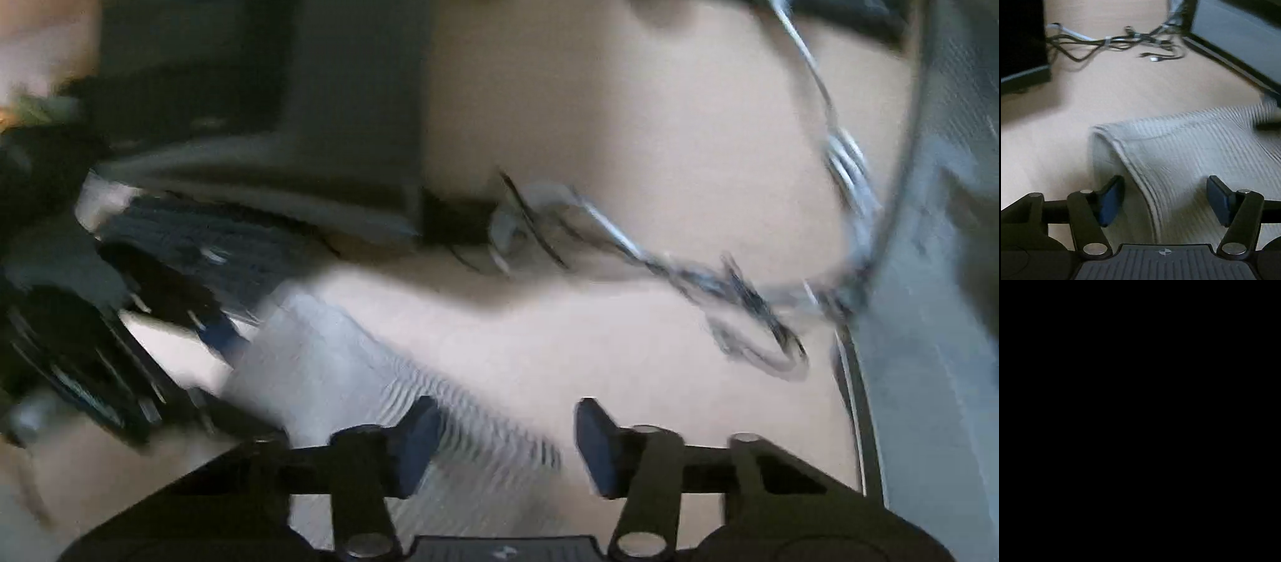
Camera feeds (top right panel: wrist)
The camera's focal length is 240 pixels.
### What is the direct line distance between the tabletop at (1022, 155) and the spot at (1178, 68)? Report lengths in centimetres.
31.7 centimetres

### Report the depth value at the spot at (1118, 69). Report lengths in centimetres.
40.1 centimetres

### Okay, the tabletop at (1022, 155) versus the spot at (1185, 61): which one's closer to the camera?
the tabletop at (1022, 155)

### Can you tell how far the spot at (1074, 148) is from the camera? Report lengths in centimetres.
26.8 centimetres

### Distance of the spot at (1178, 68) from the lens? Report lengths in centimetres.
43.1 centimetres

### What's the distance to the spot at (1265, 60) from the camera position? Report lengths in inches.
14.7 inches

